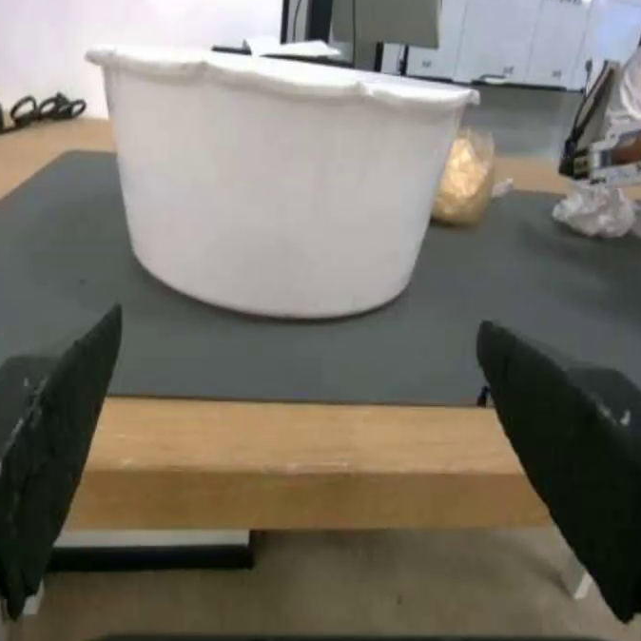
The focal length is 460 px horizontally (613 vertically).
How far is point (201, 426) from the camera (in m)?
0.201
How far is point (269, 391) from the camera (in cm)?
22.1
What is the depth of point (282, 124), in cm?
21.2
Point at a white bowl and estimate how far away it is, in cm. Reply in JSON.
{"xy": [280, 179], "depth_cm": 22.5}
